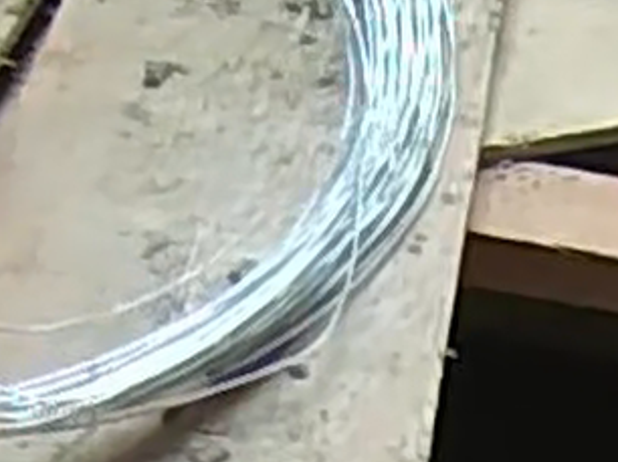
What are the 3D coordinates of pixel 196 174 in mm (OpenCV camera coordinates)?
(-57, -29, 813)

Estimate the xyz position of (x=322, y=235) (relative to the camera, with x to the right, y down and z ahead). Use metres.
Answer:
(0.006, 0.002, 0.757)

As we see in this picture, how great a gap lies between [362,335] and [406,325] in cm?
2.2

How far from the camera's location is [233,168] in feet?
2.67

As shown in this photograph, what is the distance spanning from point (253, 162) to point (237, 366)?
0.15 meters

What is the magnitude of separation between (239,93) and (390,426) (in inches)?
8.67

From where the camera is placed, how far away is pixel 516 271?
0.85 metres

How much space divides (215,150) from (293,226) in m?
0.08

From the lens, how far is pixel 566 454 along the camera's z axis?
1.92 meters

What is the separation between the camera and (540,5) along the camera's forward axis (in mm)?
953

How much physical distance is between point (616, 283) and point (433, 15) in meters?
0.18

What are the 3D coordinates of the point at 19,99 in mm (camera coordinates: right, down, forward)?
(-154, -70, 847)

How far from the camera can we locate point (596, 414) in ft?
6.12

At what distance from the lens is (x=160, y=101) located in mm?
844

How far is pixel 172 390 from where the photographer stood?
695 mm

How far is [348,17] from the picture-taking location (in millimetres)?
868

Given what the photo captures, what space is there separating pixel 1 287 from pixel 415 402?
0.21 m

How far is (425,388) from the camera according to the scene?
72.7 cm
